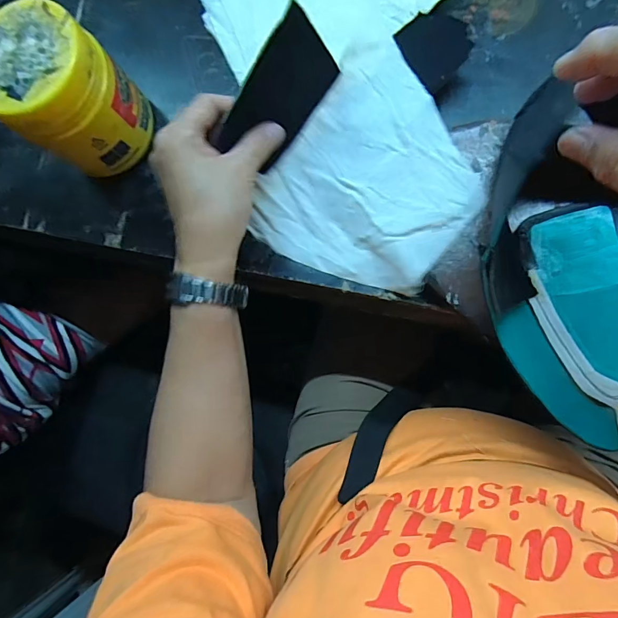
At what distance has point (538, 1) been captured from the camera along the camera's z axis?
35.5 centimetres

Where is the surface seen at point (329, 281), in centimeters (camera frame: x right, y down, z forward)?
(2.1, -2.3, 35.1)

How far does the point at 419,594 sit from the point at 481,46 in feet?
1.389

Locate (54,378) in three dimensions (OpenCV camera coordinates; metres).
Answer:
(-0.338, 0.099, 0.575)

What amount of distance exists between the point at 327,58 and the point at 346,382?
295 mm

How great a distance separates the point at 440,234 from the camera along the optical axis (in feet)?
1.036

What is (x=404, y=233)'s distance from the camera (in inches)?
12.58

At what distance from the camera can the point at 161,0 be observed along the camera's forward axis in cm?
42.7

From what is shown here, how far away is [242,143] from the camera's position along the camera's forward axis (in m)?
0.319

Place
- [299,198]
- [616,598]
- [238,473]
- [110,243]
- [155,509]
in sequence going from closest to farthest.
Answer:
[616,598] < [155,509] < [238,473] < [299,198] < [110,243]

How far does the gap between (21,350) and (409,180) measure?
50.9 centimetres

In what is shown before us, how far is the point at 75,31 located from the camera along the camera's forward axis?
1.064 ft

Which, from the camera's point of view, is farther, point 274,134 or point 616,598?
point 274,134

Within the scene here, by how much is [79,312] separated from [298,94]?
38.8 cm

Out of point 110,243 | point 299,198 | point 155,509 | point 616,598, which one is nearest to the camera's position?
point 616,598

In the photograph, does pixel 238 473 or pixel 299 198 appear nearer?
pixel 238 473

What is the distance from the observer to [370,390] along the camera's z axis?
1.413 ft

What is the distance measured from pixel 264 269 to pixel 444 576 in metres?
0.272

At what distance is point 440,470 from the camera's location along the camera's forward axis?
291 mm

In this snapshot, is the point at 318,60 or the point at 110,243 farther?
the point at 110,243

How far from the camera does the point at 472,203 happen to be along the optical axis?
1.030 ft

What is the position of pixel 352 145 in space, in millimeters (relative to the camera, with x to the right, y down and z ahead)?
(40, -136, 350)
